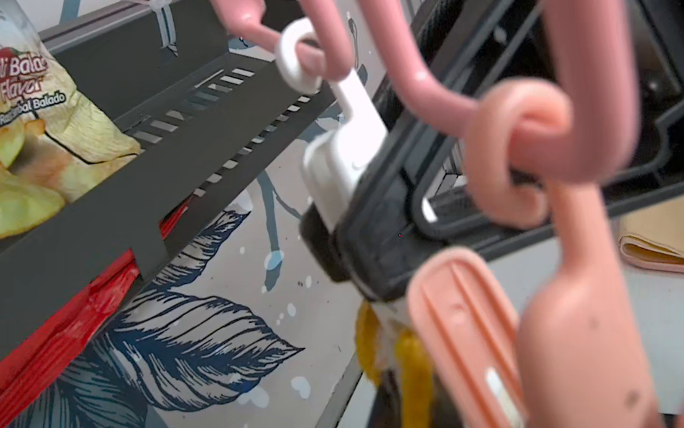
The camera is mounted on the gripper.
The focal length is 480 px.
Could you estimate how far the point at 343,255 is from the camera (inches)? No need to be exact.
3 inches
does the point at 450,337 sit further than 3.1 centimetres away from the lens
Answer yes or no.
yes
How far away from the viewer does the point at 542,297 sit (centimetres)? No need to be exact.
6 centimetres
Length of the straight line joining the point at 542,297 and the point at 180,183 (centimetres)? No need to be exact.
21 centimetres
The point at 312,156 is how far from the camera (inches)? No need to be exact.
4 inches
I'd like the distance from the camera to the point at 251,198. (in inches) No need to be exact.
21 inches
